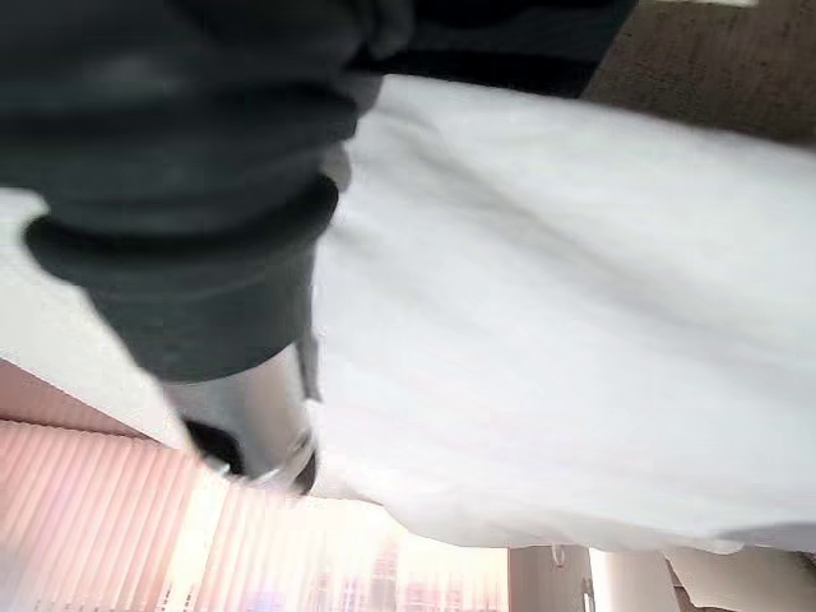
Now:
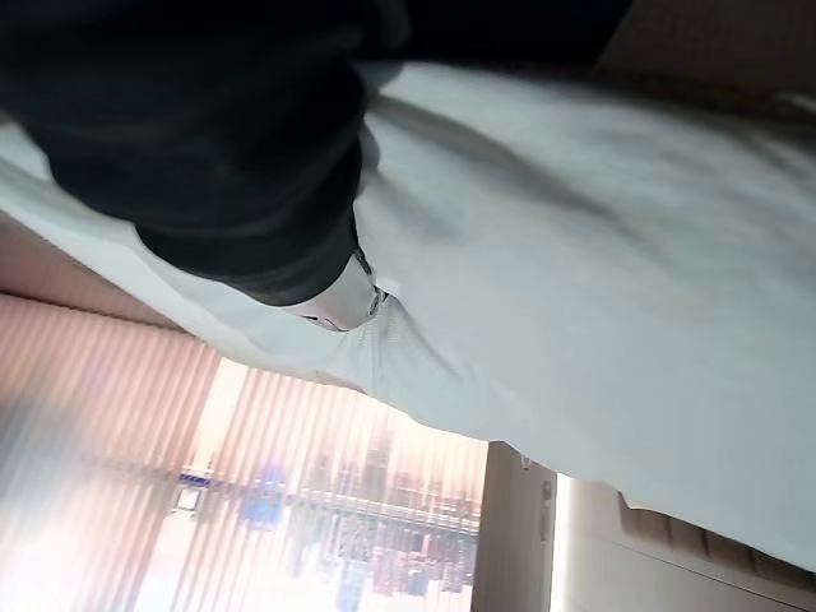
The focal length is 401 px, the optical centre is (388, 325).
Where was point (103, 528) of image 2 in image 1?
out of view
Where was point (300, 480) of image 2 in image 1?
[298, 606]
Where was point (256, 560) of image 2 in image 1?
out of view
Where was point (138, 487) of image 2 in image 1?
out of view
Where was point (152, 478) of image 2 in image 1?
out of view
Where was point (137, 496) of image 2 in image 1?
out of view
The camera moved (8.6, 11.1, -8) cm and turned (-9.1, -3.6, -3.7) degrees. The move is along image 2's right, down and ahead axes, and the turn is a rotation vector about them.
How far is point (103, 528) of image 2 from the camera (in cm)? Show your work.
Same point in image 1: out of view, so can't triangulate
Depth by eye: about 163.1 cm
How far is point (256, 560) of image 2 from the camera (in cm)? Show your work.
Same point in image 1: out of view, so can't triangulate
Depth by eye: about 164.9 cm
